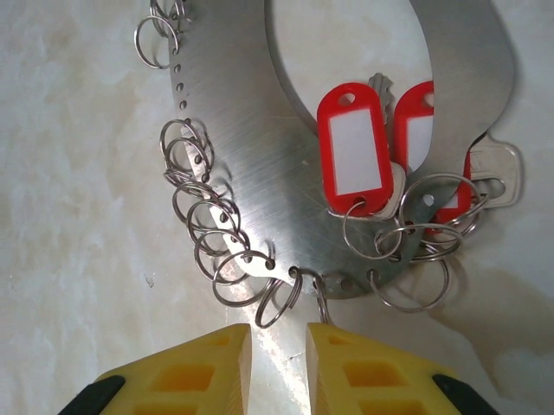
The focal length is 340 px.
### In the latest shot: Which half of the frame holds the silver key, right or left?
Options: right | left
right

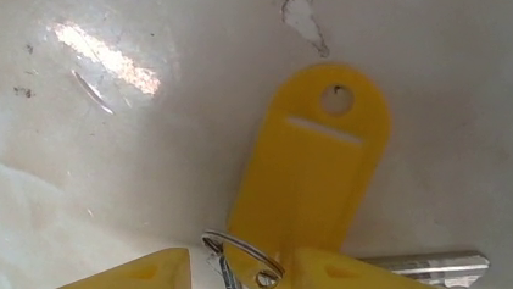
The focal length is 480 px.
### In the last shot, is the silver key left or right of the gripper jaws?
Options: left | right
right

